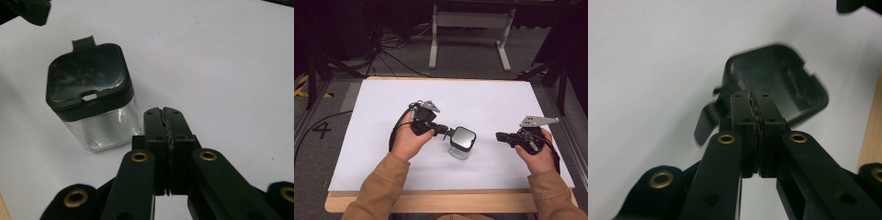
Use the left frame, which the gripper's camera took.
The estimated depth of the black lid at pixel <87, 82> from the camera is 0.17 m.
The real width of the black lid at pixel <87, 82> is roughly 0.07 m.
